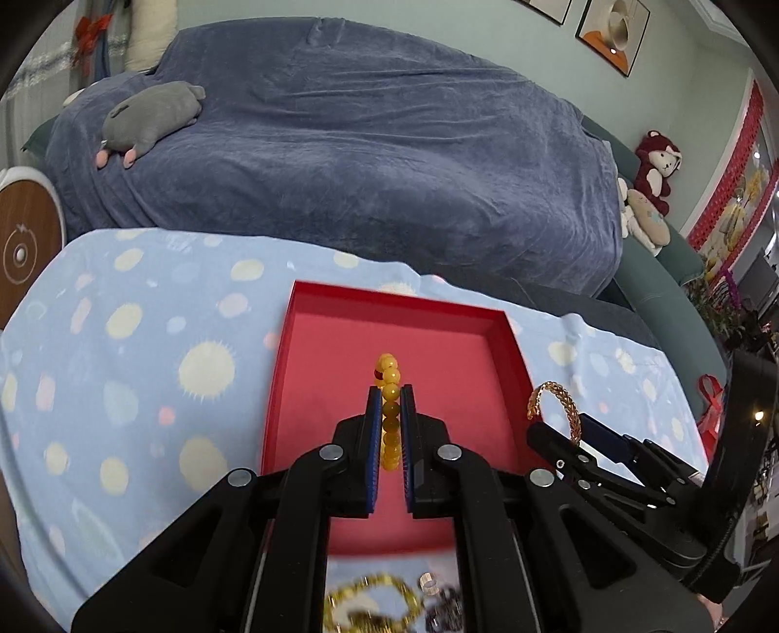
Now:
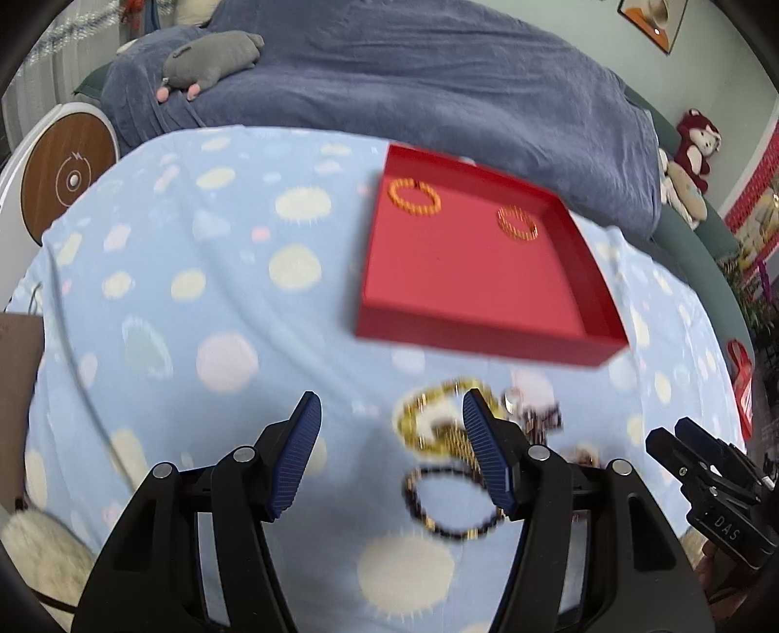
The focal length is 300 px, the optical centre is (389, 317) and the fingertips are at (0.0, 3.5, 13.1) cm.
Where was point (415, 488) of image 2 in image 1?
out of view
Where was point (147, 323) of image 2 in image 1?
[90, 511]
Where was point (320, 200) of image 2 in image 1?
[223, 364]
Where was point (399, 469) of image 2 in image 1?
out of view
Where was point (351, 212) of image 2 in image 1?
[255, 378]
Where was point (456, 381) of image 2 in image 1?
[368, 577]
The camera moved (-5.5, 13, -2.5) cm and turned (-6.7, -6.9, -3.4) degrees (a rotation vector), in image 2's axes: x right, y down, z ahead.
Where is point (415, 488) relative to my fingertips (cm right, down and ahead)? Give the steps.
Same point in image 1: out of view, so can't triangulate
Depth ≈ 16.5 cm
Right of the camera ≈ 1.6 cm
Down from the camera ≈ 10.7 cm
From the fingertips = (right, down, depth) − fingertips = (1.6, 10.7, 16.5) − (0.0, 3.5, 13.1) = (1.6, 7.2, 3.4) cm
Would closing now pinch that exact spot? no
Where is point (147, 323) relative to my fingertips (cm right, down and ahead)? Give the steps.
Same point in image 1: (90, 511)
Lens distortion: too large to triangulate
Depth ≈ 18.4 cm
Right of the camera ≈ -19.6 cm
Down from the camera ≈ 0.5 cm
From the fingertips = (right, down, depth) − fingertips = (-19.6, 0.5, 18.4) − (0.0, 3.5, 13.1) = (-19.6, -3.0, 5.3) cm
Would closing now pinch that exact spot? no
